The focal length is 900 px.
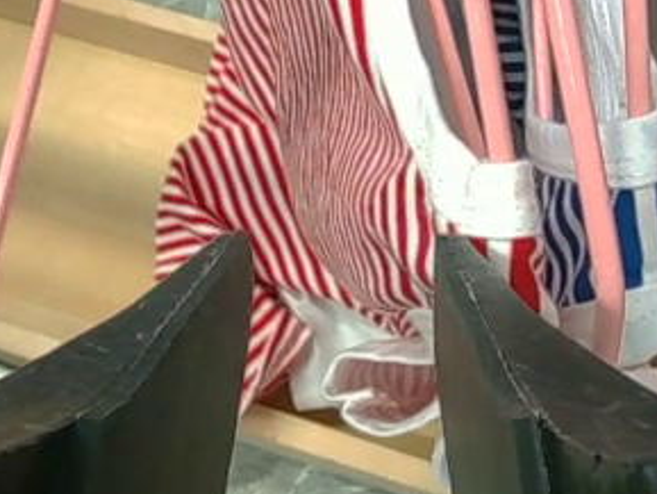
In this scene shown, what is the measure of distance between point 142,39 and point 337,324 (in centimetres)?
25.0

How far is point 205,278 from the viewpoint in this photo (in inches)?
4.68

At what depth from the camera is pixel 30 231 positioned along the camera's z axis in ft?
1.907

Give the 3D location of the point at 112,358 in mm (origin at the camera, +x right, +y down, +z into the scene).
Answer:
(-22, 11, 94)

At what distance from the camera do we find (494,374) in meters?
0.089

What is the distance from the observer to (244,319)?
143 millimetres

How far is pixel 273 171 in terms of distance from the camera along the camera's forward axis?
0.464 metres

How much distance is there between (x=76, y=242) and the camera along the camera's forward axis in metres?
0.578

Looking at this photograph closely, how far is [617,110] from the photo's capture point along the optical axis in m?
0.151

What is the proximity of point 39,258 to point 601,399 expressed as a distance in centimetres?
53.5

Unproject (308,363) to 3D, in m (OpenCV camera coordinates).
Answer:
(-0.011, 0.061, 0.494)

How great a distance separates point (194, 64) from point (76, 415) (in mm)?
552

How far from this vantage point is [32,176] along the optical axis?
594 mm

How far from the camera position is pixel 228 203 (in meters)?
0.471

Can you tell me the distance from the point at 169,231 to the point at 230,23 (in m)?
0.118

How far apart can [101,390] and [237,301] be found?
0.174 feet

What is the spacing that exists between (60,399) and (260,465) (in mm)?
464

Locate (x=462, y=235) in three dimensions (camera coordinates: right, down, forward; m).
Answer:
(0.021, -0.002, 0.142)
